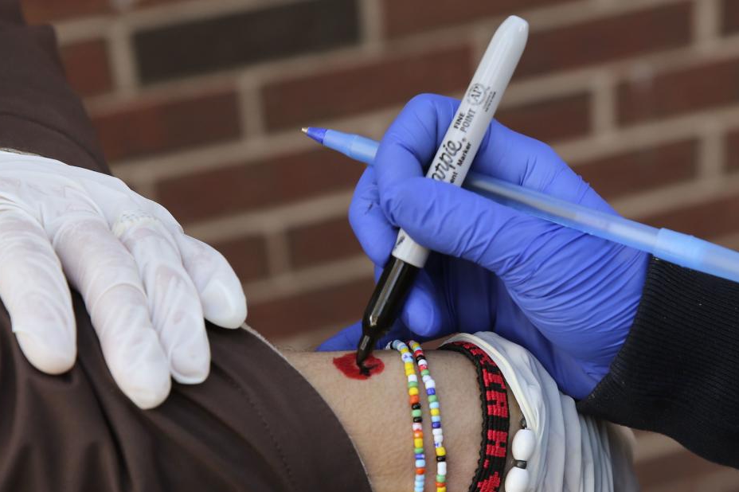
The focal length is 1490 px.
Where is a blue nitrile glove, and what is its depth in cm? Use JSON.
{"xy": [496, 249], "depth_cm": 43.8}
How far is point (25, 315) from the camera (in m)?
0.39
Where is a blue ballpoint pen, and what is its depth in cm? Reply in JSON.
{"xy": [595, 222], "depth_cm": 43.0}
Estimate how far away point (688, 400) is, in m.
0.44
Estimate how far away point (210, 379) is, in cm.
40.0
